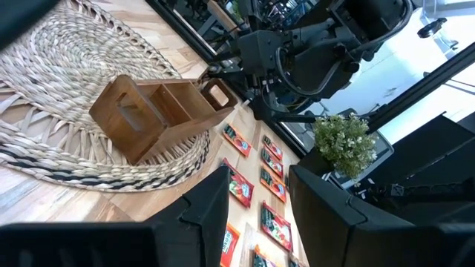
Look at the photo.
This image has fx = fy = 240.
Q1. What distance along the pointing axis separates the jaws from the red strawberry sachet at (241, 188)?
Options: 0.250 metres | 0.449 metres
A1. 0.250 metres

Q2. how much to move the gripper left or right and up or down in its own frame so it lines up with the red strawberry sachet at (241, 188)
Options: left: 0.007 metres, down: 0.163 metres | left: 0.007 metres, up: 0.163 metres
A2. left: 0.007 metres, down: 0.163 metres

